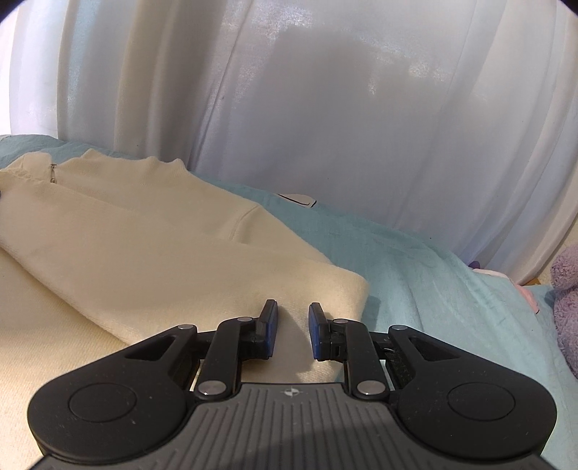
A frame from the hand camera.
the spot at (341, 177) distance to camera - 15.9 inches
farther from camera (the spot at (180, 356) vs the spot at (468, 65)) - the spot at (468, 65)
the spot at (262, 306) depth from viewpoint - 6.2 inches
point-to-point distance the spot at (109, 253)–the spot at (104, 57) - 13.5 inches
the spot at (180, 356) → the spot at (468, 65) length - 18.1 inches
which nearer the spot at (109, 253) vs the spot at (138, 444) - the spot at (138, 444)
the spot at (104, 57) camera range - 10.1 inches
